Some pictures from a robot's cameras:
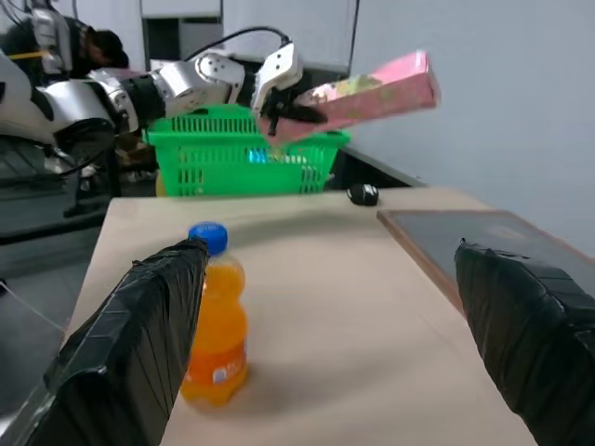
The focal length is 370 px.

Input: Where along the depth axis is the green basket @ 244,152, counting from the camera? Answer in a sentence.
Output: I'd say 65.1 cm.
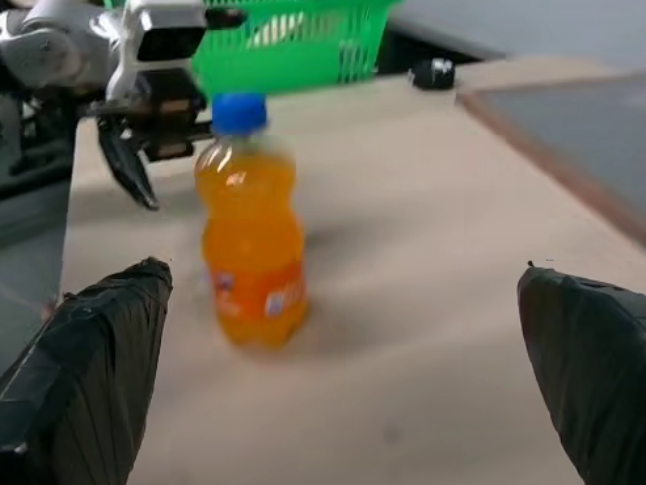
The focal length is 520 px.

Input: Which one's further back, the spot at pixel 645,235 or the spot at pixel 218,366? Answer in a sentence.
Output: The spot at pixel 645,235, it's more distant.
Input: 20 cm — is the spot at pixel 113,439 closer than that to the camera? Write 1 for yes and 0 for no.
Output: 1
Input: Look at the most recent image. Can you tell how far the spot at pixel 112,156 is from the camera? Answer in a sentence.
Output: I'd estimate 34.5 cm.
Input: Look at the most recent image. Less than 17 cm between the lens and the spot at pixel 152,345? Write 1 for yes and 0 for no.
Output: 1
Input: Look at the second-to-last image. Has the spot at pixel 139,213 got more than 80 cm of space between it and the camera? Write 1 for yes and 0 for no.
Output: 0
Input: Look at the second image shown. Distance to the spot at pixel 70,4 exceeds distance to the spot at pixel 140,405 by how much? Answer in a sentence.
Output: The spot at pixel 70,4 is farther by 27.7 cm.
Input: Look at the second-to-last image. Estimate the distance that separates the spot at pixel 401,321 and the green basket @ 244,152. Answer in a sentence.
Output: I get 40.2 cm.
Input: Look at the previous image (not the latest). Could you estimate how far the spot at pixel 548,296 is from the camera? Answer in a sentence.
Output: That's 6.6 cm.
